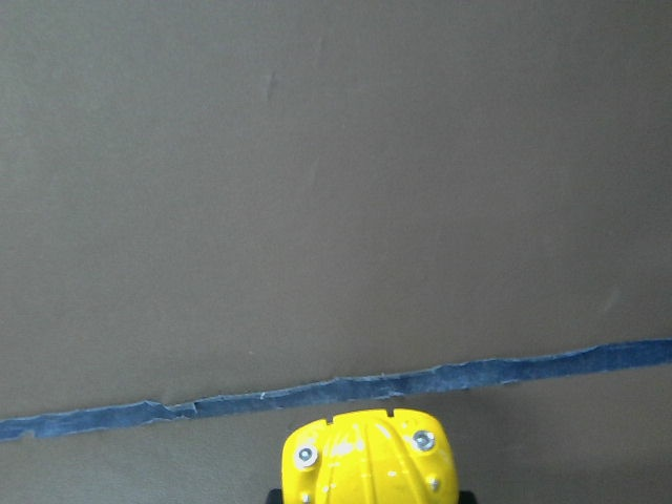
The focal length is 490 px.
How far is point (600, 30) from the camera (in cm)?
14.9
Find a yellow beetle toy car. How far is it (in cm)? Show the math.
Position in the image: (370, 456)
Edges: (282, 456), (452, 456)
Apparent span = 452 - 282 = 170 px
Actual span ~ 4.6 cm
Depth = focal length * actual span / apparent span = 490 * 4.6 / 170 = 13.3 cm
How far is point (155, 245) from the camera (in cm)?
17.3
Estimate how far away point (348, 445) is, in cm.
13.0
